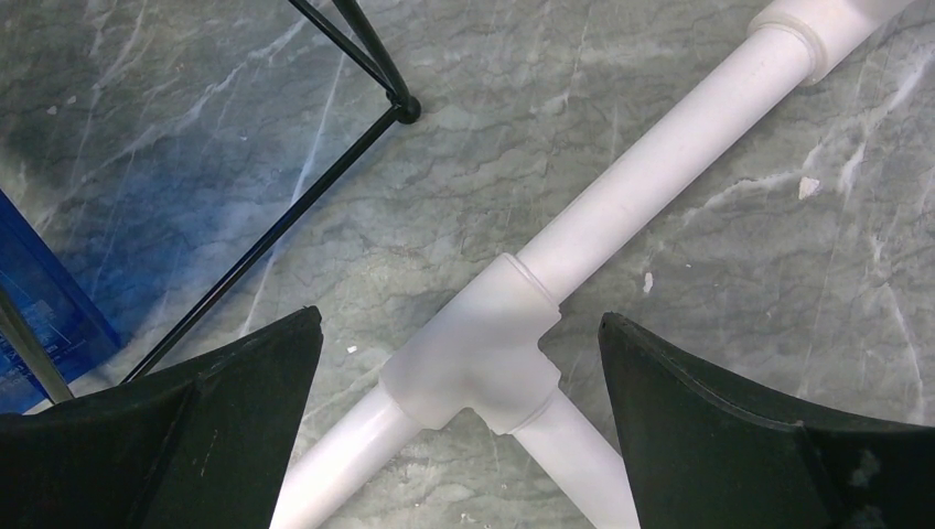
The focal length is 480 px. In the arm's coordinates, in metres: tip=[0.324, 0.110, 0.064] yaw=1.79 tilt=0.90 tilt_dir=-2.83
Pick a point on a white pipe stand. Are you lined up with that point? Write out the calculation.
White pipe stand: pixel (472, 364)
Spot straight below the gripper: (467, 315)
Offset right in the picture ≈ 0.002 m
Offset up in the picture ≈ -0.017 m
Picture right, in the arm's axes = (cos(yaw), sin(yaw)) = (cos(1.79), sin(1.79)) = (-0.217, 0.976)
Picture up, in the arm's axes = (-sin(yaw), cos(yaw)) = (-0.976, -0.217)
Move = offset right × picture right + offset up × picture up = 0.002 × (-0.217, 0.976) + (-0.017) × (-0.976, -0.217) = (0.016, 0.006) m
Target = tip + move = (0.324, 0.110) + (0.016, 0.006) = (0.340, 0.116) m
Length of the move = √(0.016² + 0.006²) = 0.017 m
Lined up (within 0.02 m)? 0.017 < 0.02, so yes
